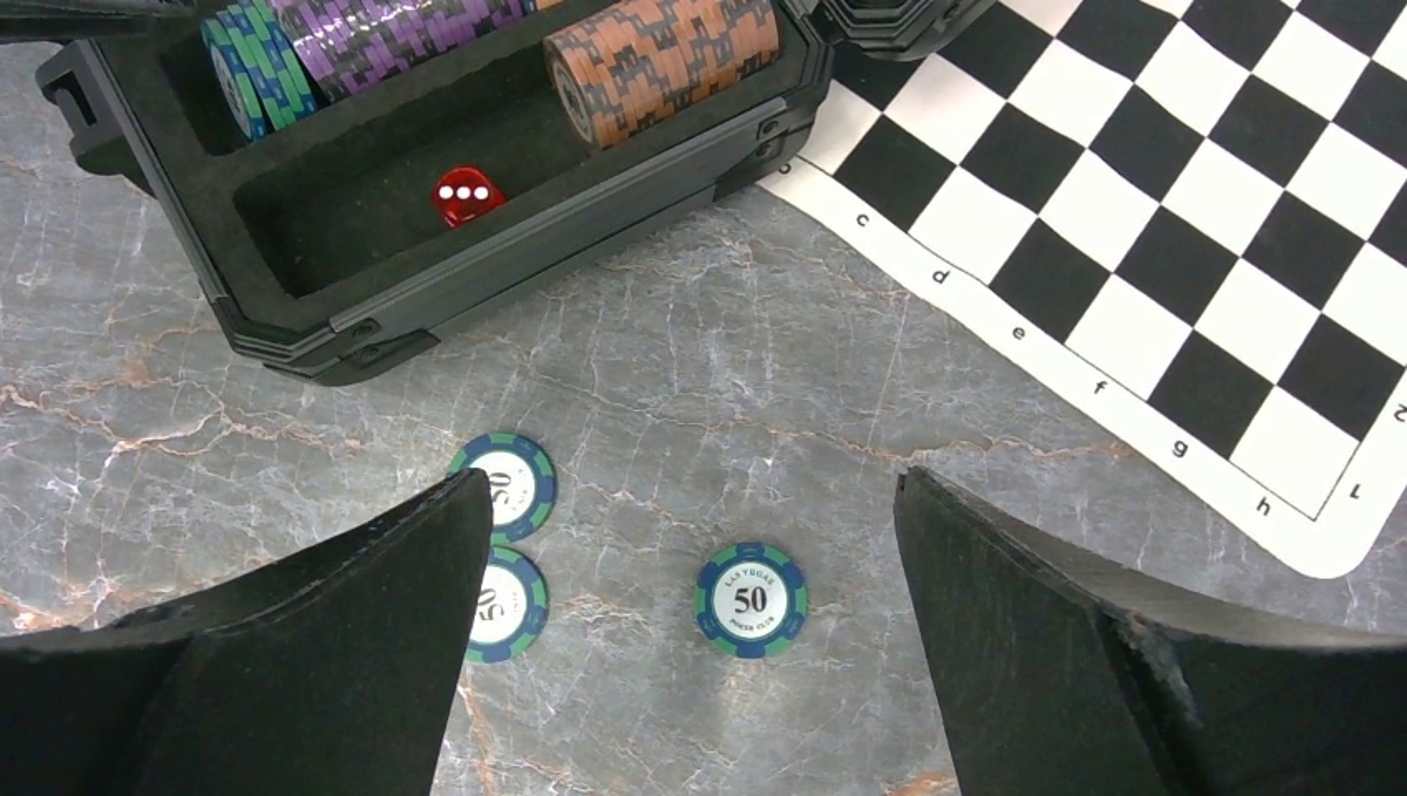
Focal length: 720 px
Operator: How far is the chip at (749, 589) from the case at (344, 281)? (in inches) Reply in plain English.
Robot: Roughly 6.5 inches.
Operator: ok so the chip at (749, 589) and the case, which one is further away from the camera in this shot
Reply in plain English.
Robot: The chip is further.
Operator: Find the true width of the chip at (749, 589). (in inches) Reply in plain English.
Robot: My estimate is 1.5 inches.
